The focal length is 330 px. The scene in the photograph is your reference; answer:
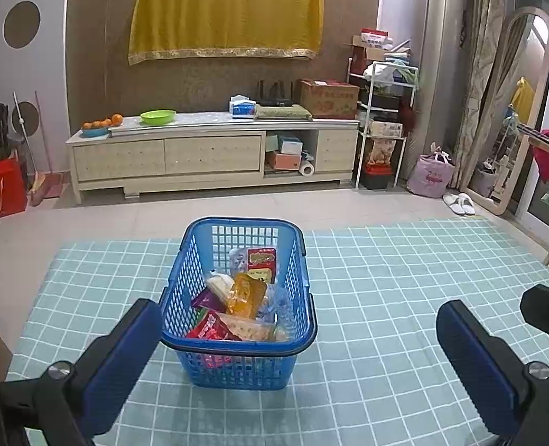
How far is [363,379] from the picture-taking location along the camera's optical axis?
0.40m

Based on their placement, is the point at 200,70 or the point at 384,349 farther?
the point at 200,70

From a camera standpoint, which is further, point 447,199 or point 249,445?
point 447,199

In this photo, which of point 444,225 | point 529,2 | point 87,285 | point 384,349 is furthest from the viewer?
point 529,2

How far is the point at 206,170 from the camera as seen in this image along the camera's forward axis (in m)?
1.75

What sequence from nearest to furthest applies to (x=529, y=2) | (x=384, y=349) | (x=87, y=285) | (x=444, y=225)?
1. (x=384, y=349)
2. (x=87, y=285)
3. (x=444, y=225)
4. (x=529, y=2)

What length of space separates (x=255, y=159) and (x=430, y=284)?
136.9cm

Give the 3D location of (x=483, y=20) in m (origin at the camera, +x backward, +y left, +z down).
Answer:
(-1.459, -1.333, -1.296)

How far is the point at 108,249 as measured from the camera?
2.062ft

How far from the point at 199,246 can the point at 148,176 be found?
4.368 ft

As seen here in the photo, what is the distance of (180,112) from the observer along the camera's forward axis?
6.196ft

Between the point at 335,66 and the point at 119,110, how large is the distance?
143.8 centimetres

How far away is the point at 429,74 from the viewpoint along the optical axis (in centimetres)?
172.1

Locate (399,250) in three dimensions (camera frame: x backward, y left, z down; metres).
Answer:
(-0.687, -0.278, 0.063)

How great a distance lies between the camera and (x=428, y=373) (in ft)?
1.32

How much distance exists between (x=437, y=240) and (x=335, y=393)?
1.645 feet

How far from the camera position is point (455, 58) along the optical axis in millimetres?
1663

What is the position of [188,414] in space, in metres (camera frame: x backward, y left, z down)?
(-0.347, 0.111, 0.240)

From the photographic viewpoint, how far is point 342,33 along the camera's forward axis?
5.997ft

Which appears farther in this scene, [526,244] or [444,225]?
[526,244]

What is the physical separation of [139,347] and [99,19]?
2.11 metres

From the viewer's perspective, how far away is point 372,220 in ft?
5.56

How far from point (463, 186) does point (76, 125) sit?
8.844ft
